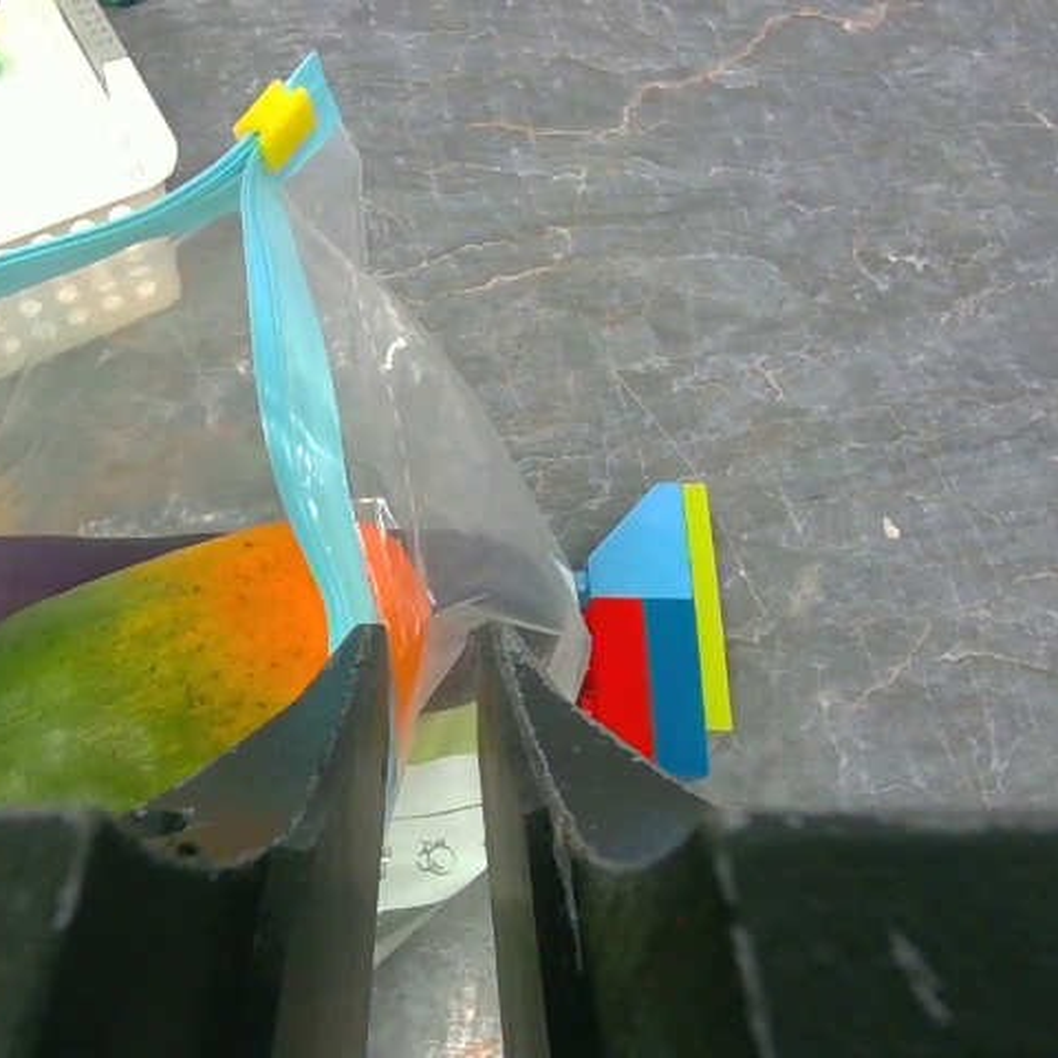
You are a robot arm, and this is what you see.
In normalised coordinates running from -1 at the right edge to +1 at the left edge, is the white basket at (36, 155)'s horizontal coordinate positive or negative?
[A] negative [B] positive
[B] positive
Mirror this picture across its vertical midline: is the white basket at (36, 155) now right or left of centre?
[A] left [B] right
[B] right
